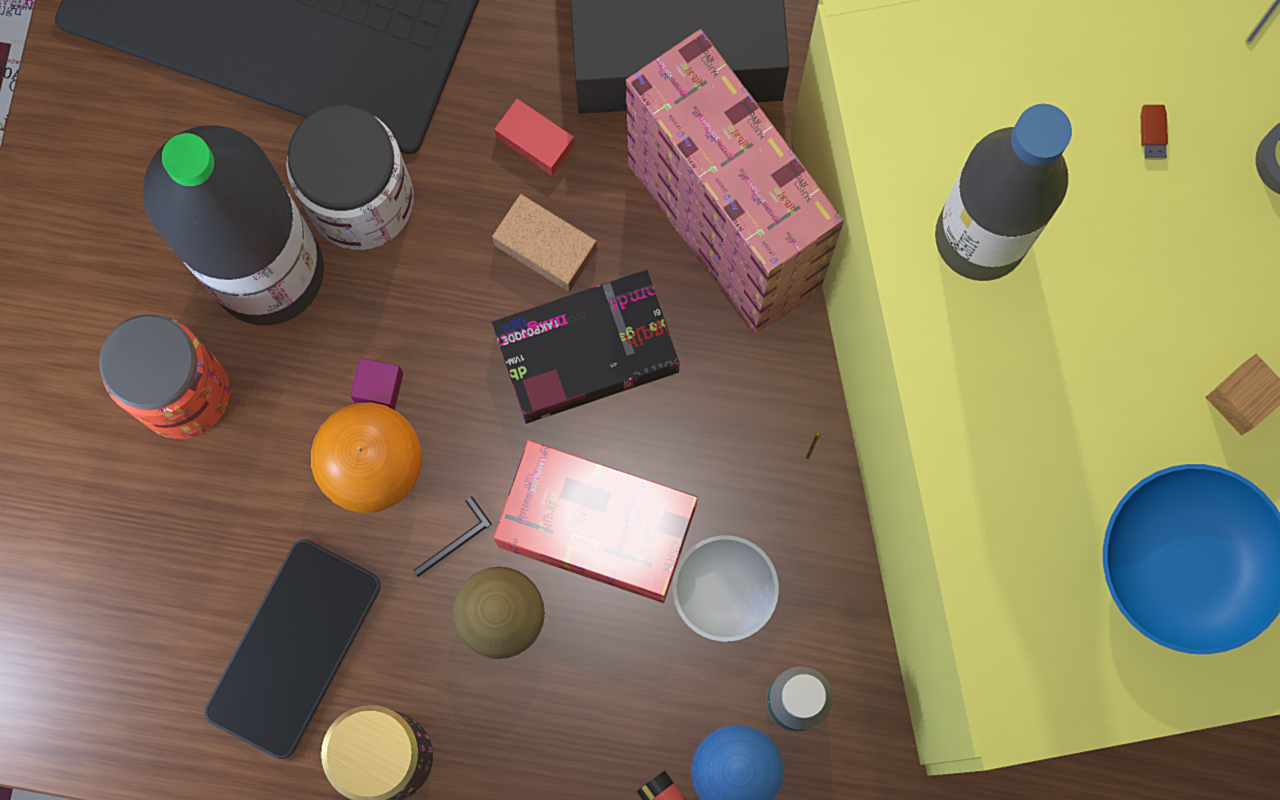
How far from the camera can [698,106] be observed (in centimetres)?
155.1

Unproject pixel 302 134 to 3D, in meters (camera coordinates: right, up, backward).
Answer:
(-0.241, 0.190, -1.643)

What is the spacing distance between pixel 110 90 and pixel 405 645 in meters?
0.489

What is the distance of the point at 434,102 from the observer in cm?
176.3

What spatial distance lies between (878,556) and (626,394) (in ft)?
0.737

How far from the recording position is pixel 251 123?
1.772 meters

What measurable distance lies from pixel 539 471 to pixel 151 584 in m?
0.307

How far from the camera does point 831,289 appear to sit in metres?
1.694

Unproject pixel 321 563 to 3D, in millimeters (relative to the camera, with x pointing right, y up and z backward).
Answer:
(-236, -121, -1705)

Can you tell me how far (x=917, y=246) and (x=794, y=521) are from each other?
0.326m

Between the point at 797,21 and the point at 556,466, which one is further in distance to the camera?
the point at 797,21

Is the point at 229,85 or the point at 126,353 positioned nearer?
the point at 126,353

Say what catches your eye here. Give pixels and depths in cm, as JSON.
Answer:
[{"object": "cube", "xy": [377, 383], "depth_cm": 170.5}, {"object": "jar", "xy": [164, 376], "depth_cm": 160.6}]

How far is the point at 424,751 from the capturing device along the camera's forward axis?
1.620 m

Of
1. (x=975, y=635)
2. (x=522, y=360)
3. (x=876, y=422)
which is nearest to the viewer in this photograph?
(x=975, y=635)

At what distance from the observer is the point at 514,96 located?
1775 millimetres

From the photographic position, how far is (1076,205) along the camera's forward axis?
57.56 inches

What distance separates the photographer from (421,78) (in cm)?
176.5
